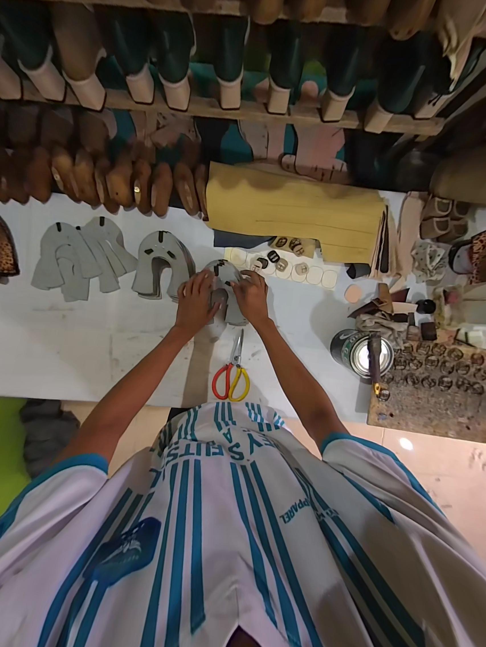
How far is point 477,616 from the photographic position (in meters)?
0.142

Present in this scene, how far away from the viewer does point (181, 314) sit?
0.560 meters

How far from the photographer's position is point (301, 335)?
0.671 m

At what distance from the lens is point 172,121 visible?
0.754 meters

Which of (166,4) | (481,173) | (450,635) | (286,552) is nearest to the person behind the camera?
(450,635)

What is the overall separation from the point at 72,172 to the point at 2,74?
0.187 m

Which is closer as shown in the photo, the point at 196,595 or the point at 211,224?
the point at 196,595

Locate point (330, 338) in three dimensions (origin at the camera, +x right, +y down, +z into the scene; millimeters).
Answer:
(263, 46, 677)

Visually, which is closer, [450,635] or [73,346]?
[450,635]

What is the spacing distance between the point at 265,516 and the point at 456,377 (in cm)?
69.2

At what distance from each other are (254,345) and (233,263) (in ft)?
0.808

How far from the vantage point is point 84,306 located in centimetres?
65.2

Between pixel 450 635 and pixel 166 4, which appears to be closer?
pixel 450 635

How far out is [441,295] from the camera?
2.087 ft

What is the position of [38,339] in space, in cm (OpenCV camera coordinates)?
(-61.1, 4.6, 67.4)

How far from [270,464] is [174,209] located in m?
0.659

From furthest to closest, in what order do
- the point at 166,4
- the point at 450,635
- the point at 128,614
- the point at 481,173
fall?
the point at 481,173 > the point at 166,4 > the point at 128,614 > the point at 450,635

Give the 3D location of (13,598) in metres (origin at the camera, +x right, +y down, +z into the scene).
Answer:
(-0.155, 0.186, 0.153)

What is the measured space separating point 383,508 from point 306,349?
48.4 centimetres

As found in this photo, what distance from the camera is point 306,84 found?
2.459ft

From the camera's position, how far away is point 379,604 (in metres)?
0.161

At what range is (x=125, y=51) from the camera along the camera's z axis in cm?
43.0

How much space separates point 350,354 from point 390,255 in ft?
1.031
